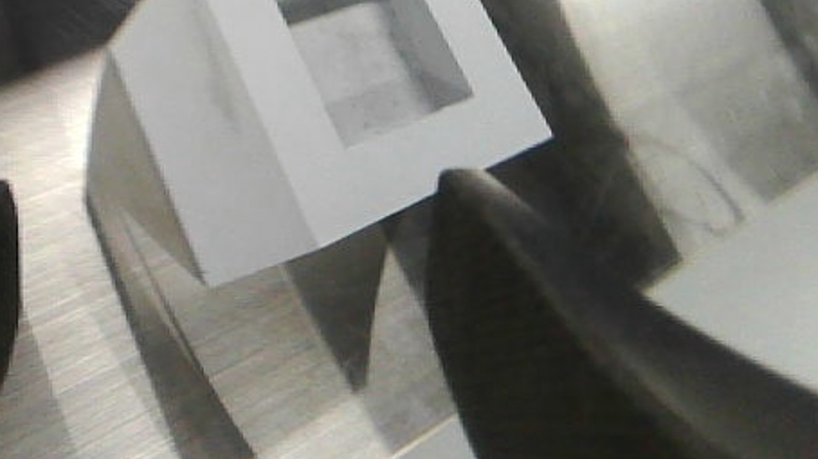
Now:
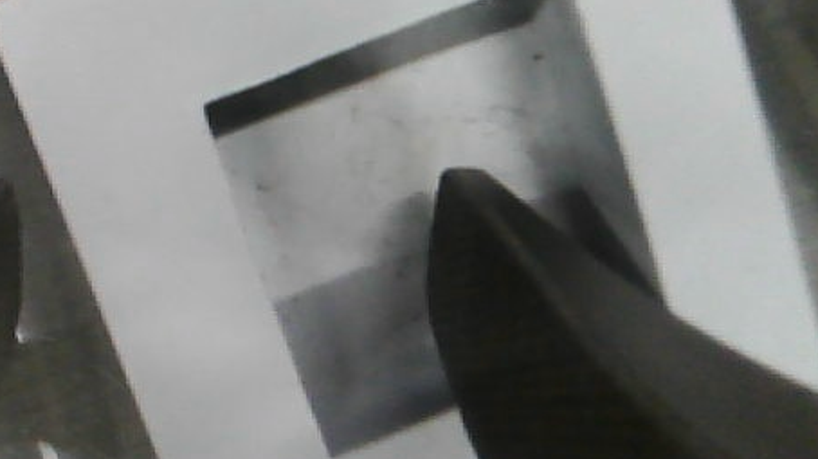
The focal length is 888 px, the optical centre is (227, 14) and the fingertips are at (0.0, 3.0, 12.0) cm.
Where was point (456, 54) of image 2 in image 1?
[359, 8]
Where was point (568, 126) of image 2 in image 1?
[413, 38]
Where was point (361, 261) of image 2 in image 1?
[339, 97]
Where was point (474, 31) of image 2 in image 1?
out of view
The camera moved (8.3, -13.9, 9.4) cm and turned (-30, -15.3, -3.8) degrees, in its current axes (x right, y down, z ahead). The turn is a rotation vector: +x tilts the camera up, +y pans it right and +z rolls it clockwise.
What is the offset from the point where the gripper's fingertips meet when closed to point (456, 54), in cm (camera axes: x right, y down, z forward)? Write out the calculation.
Same point in image 1: (359, 8)
Lens distortion: small
Corrected for the turn = (359, 8) rotated by (30, 15.3, 3.8) degrees = (688, -513)
Disparity in y = -513 - 54 = -567 px
Pixels from centre = -513 - 14 = -527 px
Depth = (focal length * move down - pixels from centre * move ahead) / disparity = (888 * (-13.9) - (-527) * 9.4) / (-567) = (-12343.2 - (-4953.8)) / (-567) = -7389.4 / (-567) = 13.0 cm
Right of the camera = (x - centre x) * depth / focal length = (456 - 227) * 13.0 / 888 = 3.4 cm
Down from the camera = (y - centre y) * depth / focal length = (54 - 14) * 13.0 / 888 = 0.6 cm
From the fingertips = (right, down, depth) - fingertips = (3.4, 0.6, 13.0) - (0.0, 3.0, 12.0) = (3.4, -2.4, 1.0) cm
Between the fingers? no
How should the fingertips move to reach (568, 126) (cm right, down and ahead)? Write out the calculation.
Same point in image 1: (413, 38)
Lens distortion: small
Corrected for the turn = (413, 38) rotated by (30, 15.3, 3.8) degrees = (751, -470)
Disparity in y = -470 - 126 = -596 px
Pixels from centre = -470 - 14 = -484 px
Depth = (focal length * move down - pixels from centre * move ahead) / disparity = (888 * (-13.9) - (-484) * 9.4) / (-596) = (-12343.2 - (-4549.6)) / (-596) = -7793.6 / (-596) = 13.1 cm
Right of the camera = (x - centre x) * depth / focal length = (568 - 227) * 13.1 / 888 = 5.0 cm
Down from the camera = (y - centre y) * depth / focal length = (126 - 14) * 13.1 / 888 = 1.7 cm
From the fingertips = (right, down, depth) - fingertips = (5.0, 1.7, 13.1) - (0.0, 3.0, 12.0) = (5.0, -1.3, 1.1) cm
Between the fingers? maybe
